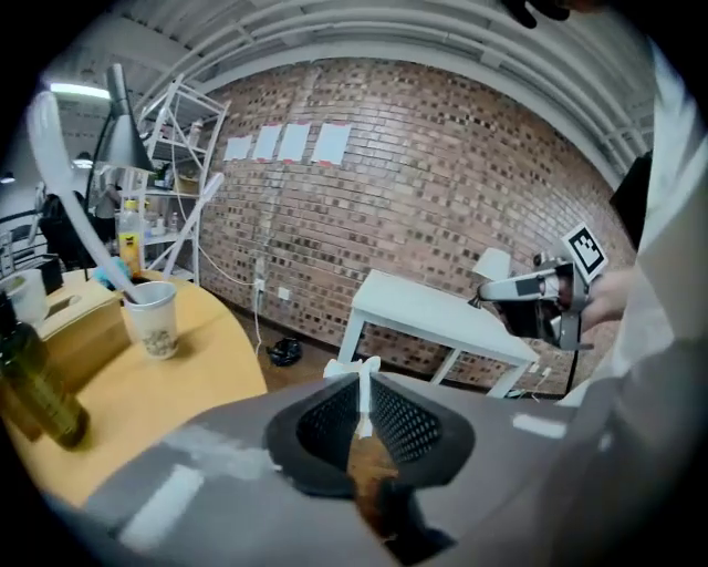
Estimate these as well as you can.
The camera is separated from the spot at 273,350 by 106.8 cm.
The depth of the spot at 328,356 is 130.9 cm.
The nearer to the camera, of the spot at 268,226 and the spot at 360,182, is the spot at 360,182.
